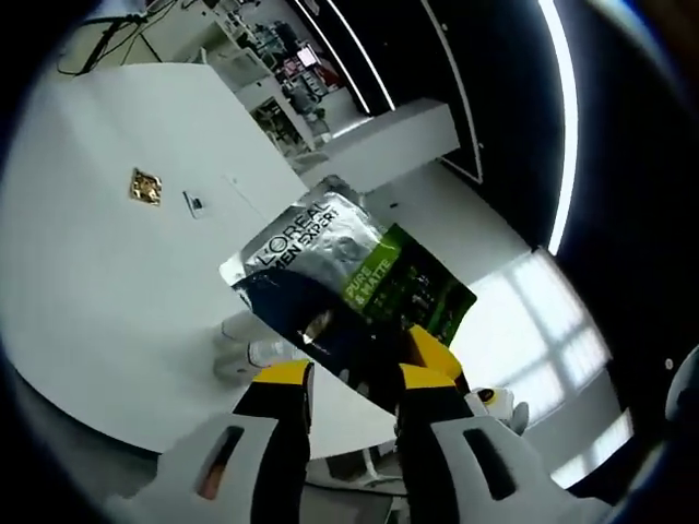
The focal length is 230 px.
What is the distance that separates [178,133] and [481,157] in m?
3.494

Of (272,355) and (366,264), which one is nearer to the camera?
(366,264)

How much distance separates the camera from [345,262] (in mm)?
152

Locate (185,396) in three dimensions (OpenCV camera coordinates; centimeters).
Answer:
(-20.1, 16.0, 18.3)

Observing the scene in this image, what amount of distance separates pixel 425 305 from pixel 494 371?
2.394m

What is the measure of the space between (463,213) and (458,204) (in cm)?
20.8

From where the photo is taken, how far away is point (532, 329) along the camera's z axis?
1.829 m

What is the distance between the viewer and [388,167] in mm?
3032

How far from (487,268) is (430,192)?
5.409 feet

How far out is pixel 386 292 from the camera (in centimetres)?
15.3

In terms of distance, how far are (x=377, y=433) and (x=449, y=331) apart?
2.004 feet

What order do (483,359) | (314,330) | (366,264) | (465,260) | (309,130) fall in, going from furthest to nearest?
(309,130) → (465,260) → (483,359) → (366,264) → (314,330)

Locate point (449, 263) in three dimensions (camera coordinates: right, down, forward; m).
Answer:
(1.188, 0.021, 2.721)

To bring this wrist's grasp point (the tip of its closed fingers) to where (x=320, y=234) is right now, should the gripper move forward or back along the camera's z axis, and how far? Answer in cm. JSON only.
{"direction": "forward", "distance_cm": 2.9}

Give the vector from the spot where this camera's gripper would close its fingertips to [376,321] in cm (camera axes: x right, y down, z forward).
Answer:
(1.7, -1.2, 2.1)

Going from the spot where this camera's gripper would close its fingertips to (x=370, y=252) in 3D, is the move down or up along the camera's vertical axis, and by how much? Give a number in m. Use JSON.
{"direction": "up", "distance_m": 0.057}

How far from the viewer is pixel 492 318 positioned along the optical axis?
7.019ft

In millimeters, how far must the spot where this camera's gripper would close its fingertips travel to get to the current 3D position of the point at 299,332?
32

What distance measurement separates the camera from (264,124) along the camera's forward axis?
354.2 cm

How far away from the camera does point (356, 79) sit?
4446 millimetres

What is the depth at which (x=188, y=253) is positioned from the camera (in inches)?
11.74

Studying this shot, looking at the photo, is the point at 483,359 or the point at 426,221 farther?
the point at 426,221

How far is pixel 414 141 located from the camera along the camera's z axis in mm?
2805

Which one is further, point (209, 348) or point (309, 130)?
point (309, 130)

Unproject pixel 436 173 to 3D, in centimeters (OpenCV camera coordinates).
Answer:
(147.3, -159.8, 375.8)

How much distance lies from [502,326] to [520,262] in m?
0.859

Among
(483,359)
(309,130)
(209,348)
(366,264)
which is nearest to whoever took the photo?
(366,264)
